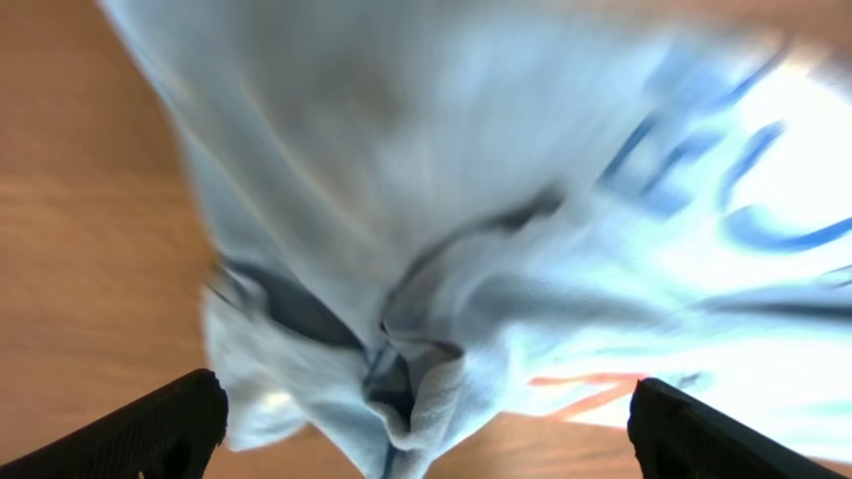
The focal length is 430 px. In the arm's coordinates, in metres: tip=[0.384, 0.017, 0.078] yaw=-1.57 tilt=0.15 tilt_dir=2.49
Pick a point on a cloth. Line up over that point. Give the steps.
Cloth: pixel (498, 218)
Spot straight below the gripper: (445, 209)
Gap right in the picture ≈ 0.020 m
Gap up in the picture ≈ -0.003 m
Picture right, in the arm's axes = (cos(yaw), sin(yaw)) = (cos(-1.57), sin(-1.57)) = (0.001, -1.000)
Picture up, in the arm's axes = (-sin(yaw), cos(yaw)) = (1.000, 0.001)
Move = gap right × picture right + gap up × picture up = 0.020 × (0.001, -1.000) + (-0.003) × (1.000, 0.001) = (-0.003, -0.020) m
New position = tip + move = (0.384, 0.017) + (-0.003, -0.020) = (0.381, -0.003) m
Length of the move = √((-0.003)² + (-0.020)²) = 0.02022 m
Lined up before the move (within 0.02 m)? 0.02022 ≥ 0.02, so no
